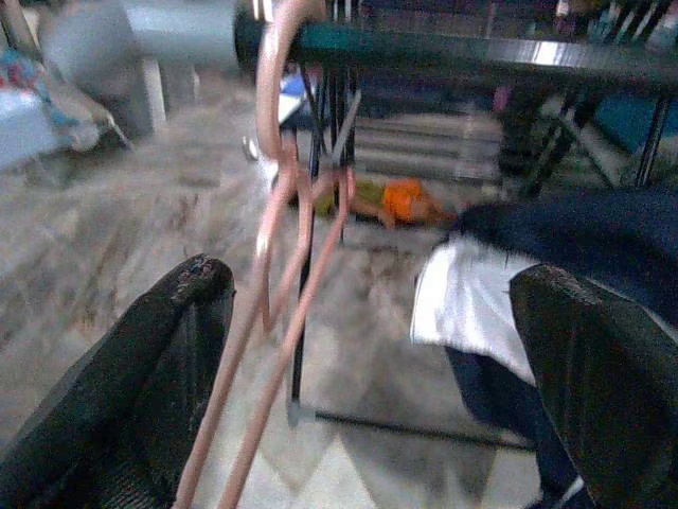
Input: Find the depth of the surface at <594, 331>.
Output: Around 2.8 inches.
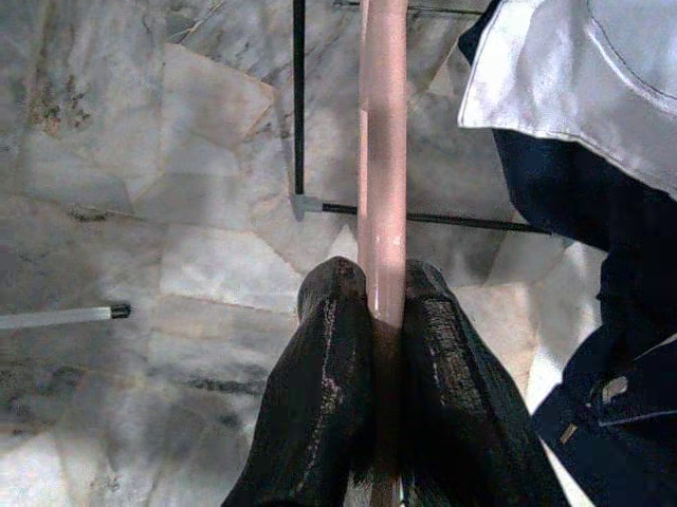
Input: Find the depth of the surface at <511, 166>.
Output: Around 13.4 inches.
